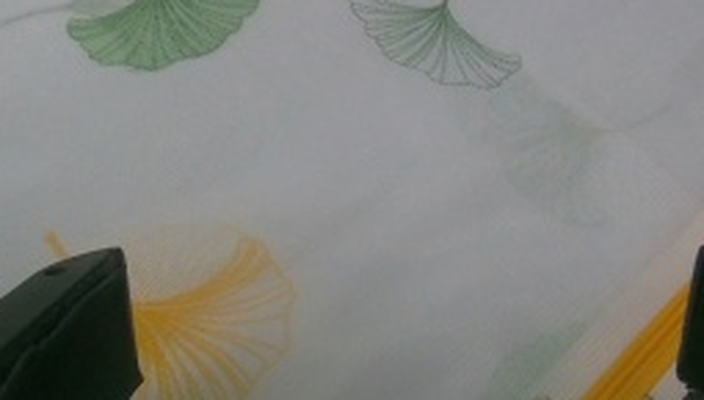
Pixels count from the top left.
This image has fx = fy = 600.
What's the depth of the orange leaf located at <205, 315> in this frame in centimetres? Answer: 13.6 cm
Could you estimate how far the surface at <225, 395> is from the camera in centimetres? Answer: 12.9 cm
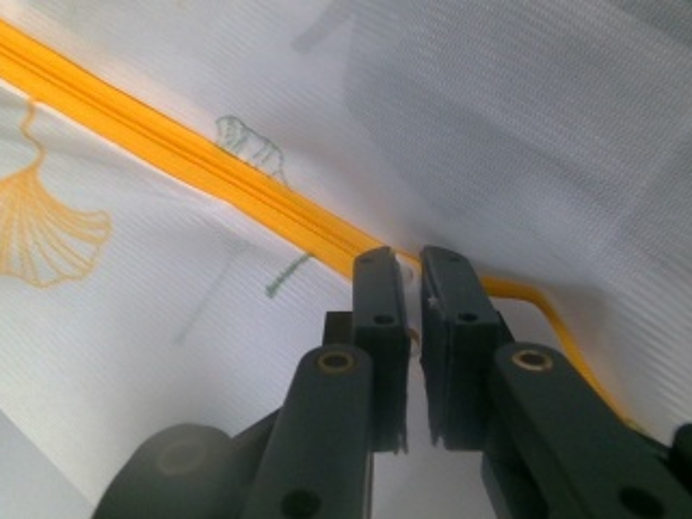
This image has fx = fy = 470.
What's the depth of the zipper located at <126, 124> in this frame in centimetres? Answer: 13.4 cm
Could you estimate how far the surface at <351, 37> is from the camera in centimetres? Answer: 9.9 cm
